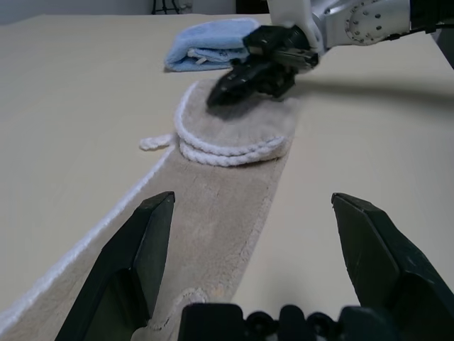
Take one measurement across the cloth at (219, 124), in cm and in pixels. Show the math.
Actual span ~ 12.4 cm
Endpoints: (175, 114), (290, 140)
Span in pixels = sqrt((290 - 175)**2 + (140 - 114)**2) = 118 px
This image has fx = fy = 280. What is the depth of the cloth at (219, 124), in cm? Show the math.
Depth = focal length * actual span / span in pixels = 280 * 12.4 / 118 = 29.4 cm
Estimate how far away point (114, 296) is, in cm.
7.3
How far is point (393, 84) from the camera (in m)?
0.39
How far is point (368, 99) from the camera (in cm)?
36.1
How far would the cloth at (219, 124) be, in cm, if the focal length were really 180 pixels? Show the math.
Depth = focal length * actual span / span in pixels = 180 * 12.4 / 118 = 18.9 cm
